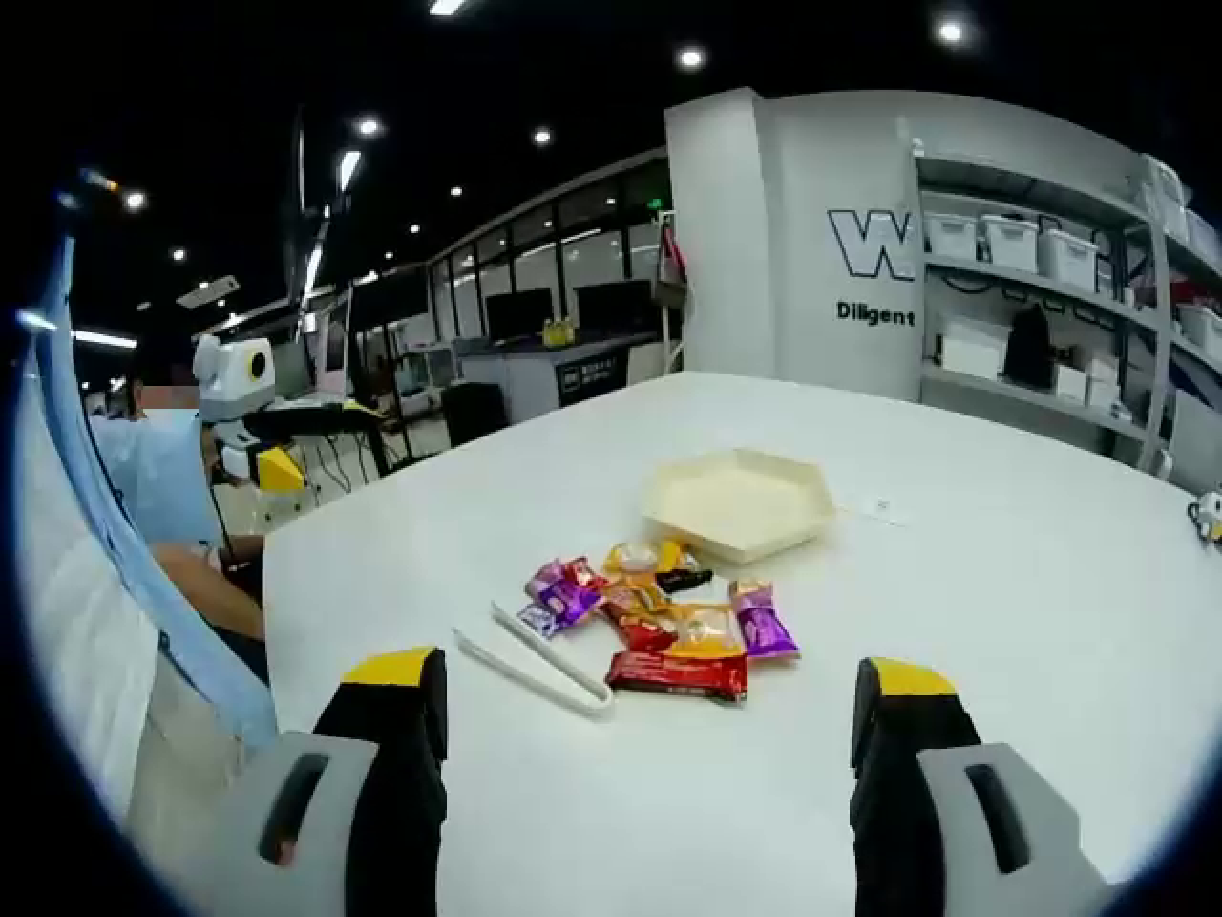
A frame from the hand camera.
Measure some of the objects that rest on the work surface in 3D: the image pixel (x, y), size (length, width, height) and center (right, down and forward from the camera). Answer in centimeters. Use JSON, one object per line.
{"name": "red candy bar", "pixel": [724, 679], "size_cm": [8.9, 2.5, 1.5], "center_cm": [4.1, 14.4, 23.4]}

